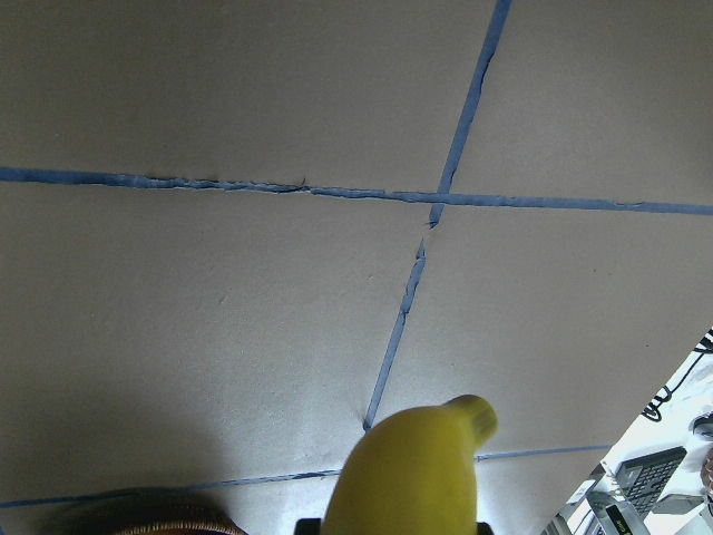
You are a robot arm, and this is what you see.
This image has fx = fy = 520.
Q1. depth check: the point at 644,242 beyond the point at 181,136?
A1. yes

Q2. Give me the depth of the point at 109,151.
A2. 328 mm

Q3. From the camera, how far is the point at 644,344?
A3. 607 mm

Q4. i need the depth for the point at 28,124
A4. 307 mm

